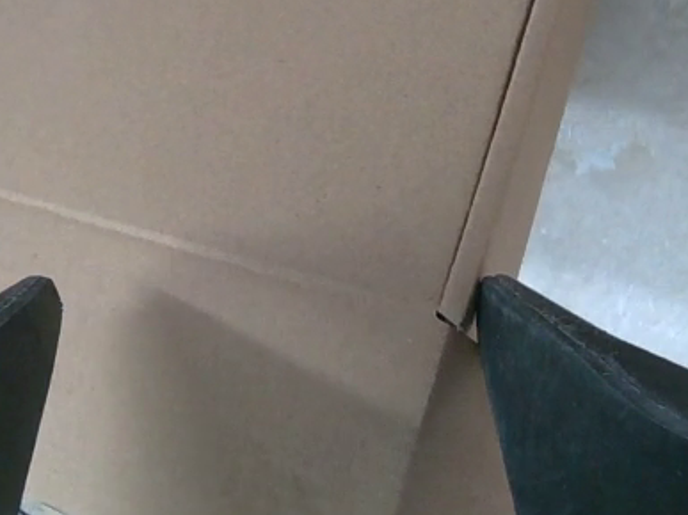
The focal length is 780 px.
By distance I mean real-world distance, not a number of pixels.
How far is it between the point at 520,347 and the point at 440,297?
2.2 centimetres

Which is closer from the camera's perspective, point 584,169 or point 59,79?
point 59,79

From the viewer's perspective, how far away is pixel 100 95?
177 mm

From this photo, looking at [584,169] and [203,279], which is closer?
[203,279]

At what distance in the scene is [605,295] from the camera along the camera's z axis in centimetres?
29.7

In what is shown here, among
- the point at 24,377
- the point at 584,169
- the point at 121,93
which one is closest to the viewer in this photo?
the point at 24,377

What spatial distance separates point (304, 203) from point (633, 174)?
6.45 inches

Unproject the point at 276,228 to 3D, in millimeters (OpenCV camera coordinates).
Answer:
(-14, -6, 156)

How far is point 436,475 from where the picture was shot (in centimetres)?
14.3

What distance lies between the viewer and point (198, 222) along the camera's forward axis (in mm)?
161

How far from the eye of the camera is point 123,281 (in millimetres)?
163

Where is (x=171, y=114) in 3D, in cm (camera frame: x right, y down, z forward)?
(-3.9, -3.2, 17.0)

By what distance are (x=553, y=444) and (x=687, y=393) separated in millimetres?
26

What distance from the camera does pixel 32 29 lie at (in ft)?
0.62

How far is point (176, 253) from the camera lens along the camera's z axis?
6.33 inches

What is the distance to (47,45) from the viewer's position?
0.609ft

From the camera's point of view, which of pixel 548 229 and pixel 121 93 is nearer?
pixel 121 93

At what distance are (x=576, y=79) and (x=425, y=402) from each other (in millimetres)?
171

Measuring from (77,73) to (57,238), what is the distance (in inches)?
1.64

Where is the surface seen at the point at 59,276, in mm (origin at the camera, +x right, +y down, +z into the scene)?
(-64, 4, 168)

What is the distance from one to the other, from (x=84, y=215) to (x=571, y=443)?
0.11 metres

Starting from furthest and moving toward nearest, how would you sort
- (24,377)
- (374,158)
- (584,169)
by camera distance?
(584,169), (374,158), (24,377)

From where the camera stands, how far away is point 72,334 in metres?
0.16
